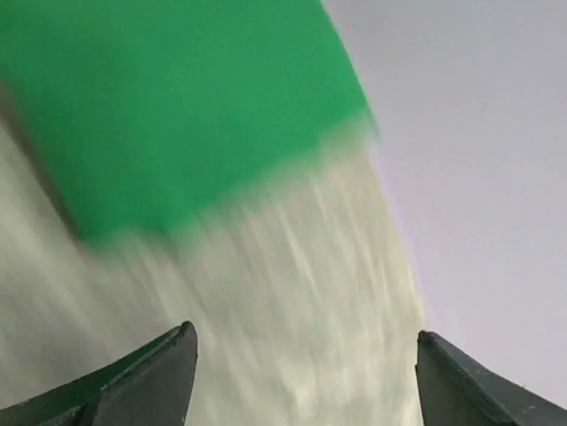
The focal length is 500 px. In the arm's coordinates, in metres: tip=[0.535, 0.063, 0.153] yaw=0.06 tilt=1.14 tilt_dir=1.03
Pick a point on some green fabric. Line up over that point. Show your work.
Green fabric: at (164, 87)
Where the gripper would land: (94, 310)
Error right in the image ≈ 0.019 m
Error up in the image ≈ 0.103 m
Image right, in the arm's axes = (cos(yaw), sin(yaw)) = (cos(0.06), sin(0.06)) = (0.998, 0.060)
Image up, in the arm's axes = (-sin(yaw), cos(yaw)) = (-0.060, 0.998)
Move = error right · image right + error up · image up = 0.019 · (0.998, 0.060) + 0.103 · (-0.060, 0.998) = (0.013, 0.104) m
New position = tip + move = (0.535, 0.063) + (0.013, 0.104) = (0.548, 0.167) m
Length of the move = √(0.013² + 0.104²) = 0.105 m
Lined up before moving (within 0.02 m)? 0.105 ≥ 0.02, so no
